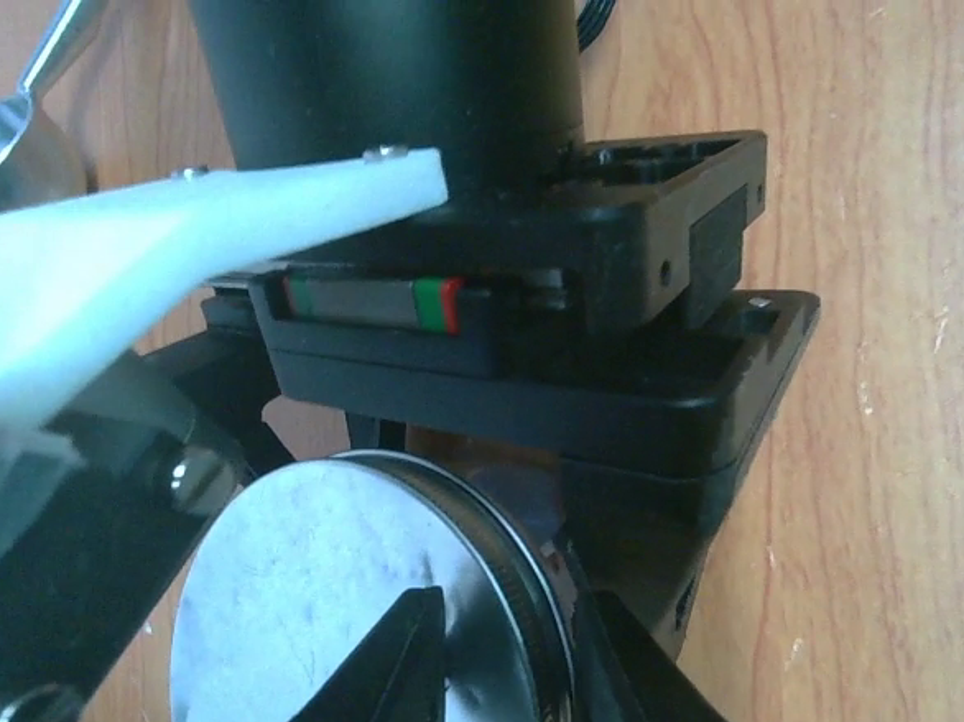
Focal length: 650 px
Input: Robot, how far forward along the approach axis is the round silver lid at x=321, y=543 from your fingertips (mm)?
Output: Projected onto the approach axis, the distance from the fingertips to the round silver lid at x=321, y=543 comes to 17 millimeters.
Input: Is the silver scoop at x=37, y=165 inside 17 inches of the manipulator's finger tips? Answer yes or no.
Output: yes
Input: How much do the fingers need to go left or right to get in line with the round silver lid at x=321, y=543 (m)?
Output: Compared with the fingertips, the round silver lid at x=321, y=543 sits off to the side by 0.033 meters left.
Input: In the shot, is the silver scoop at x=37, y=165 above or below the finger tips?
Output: The silver scoop at x=37, y=165 appears above the finger tips in the shot.
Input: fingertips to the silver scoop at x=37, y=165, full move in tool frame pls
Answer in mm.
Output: Measured from the fingertips in gripper coordinates, the silver scoop at x=37, y=165 lies 167 millimeters left, 52 millimeters up and 164 millimeters forward.
